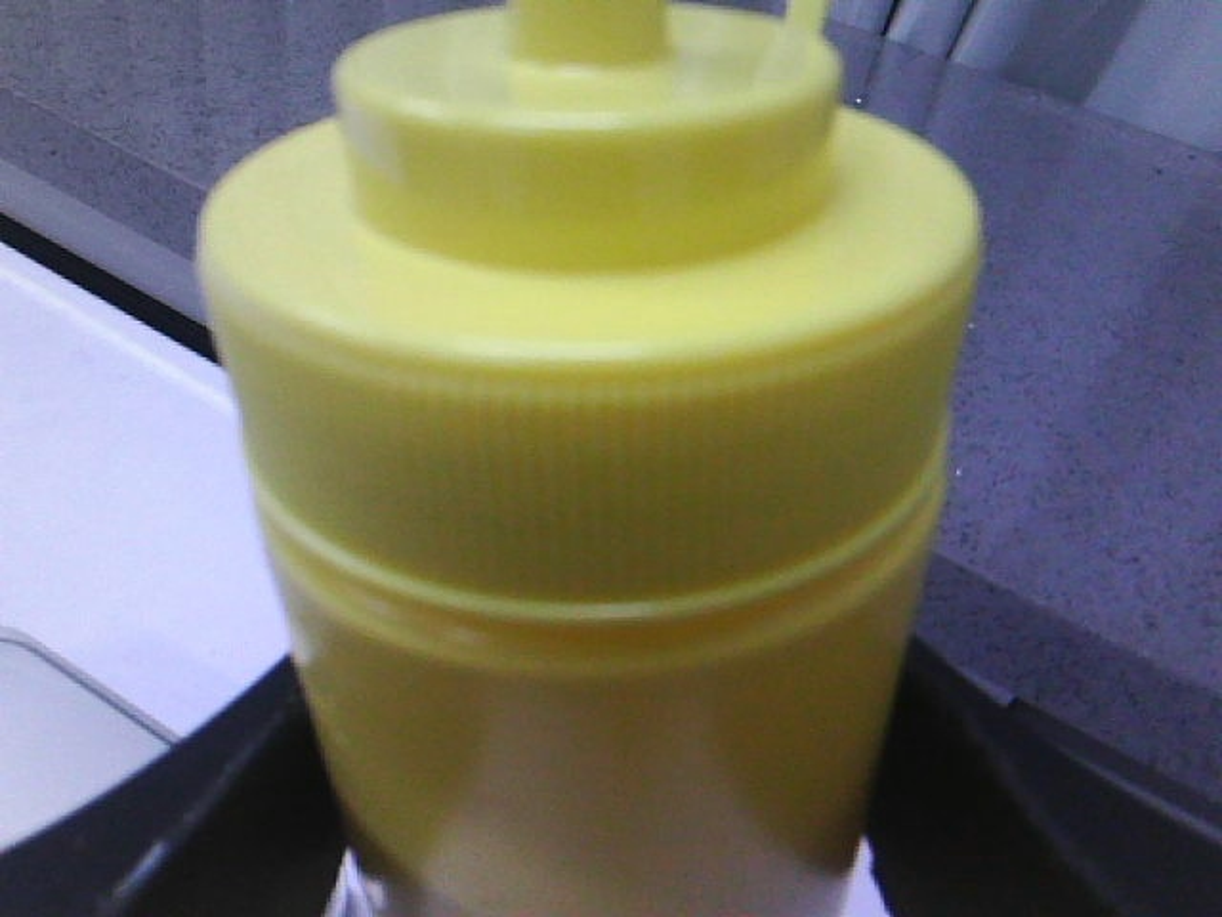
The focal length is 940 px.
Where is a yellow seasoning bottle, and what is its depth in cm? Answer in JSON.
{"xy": [587, 316], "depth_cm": 5.7}
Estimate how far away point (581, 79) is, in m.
0.063
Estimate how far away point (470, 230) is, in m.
0.061
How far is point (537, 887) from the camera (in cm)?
7.8
